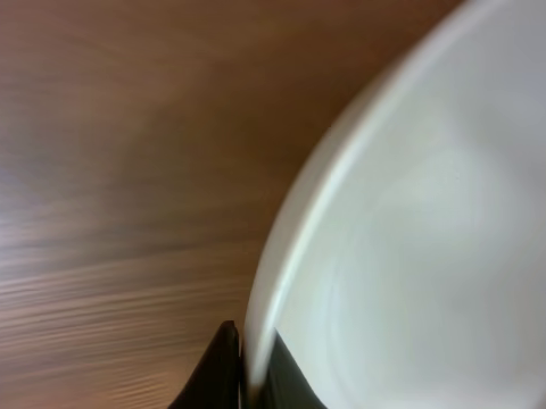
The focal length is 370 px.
Pixel (198, 138) has a depth from the camera of 15.1cm.
The picture puts pixel (203, 113) at a depth of 15.0cm.
The estimated distance from pixel (393, 160) to pixel (280, 125) is 5.2cm.
Pixel (85, 88) is at a depth of 14.4cm.
The camera's distance to pixel (393, 160) comes out to 12.2cm.
In the real scene, pixel (56, 133) and pixel (85, 88) are separated by 2.2cm, point to point.
distance from pixel (203, 113) to pixel (197, 288) is roughly 7.3cm
